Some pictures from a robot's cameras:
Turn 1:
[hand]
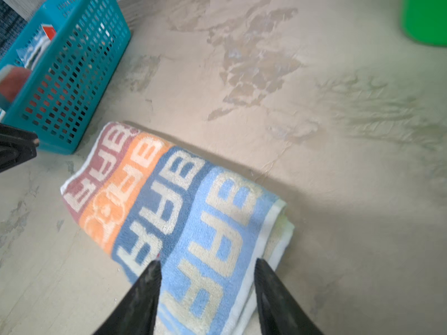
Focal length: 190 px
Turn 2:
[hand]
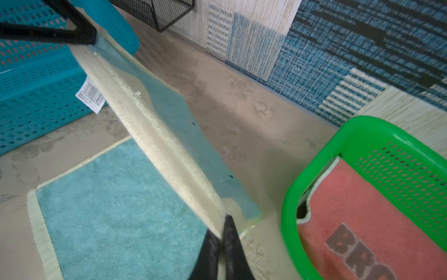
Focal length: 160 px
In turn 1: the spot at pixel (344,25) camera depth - 8.3 inches
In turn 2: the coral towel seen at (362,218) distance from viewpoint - 8.8 inches
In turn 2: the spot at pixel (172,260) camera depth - 8.8 inches
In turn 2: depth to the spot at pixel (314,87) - 14.4 inches
